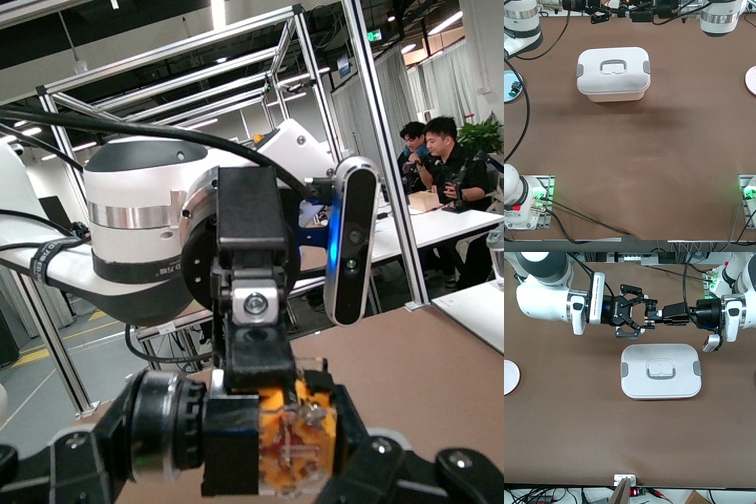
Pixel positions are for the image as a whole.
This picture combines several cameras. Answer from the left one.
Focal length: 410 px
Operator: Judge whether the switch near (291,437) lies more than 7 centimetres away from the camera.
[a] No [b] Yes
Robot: [b] Yes
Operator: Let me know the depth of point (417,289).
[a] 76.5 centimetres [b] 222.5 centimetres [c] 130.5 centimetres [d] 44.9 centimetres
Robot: [c] 130.5 centimetres
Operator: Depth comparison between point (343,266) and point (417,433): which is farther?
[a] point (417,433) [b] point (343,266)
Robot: [a] point (417,433)
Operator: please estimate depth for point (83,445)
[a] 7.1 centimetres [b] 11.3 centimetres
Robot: [b] 11.3 centimetres
